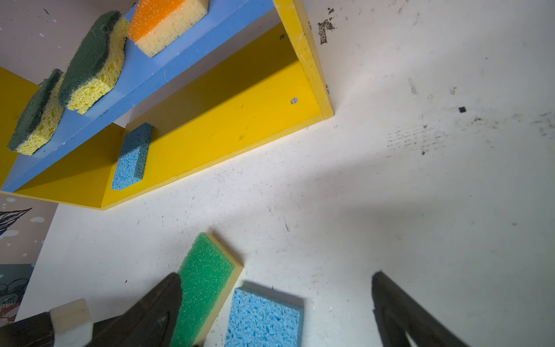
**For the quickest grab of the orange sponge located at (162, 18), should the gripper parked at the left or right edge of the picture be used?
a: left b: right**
a

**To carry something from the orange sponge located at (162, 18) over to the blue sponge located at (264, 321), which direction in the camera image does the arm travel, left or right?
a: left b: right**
b

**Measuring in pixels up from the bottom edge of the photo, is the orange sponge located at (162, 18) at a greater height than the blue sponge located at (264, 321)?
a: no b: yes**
b

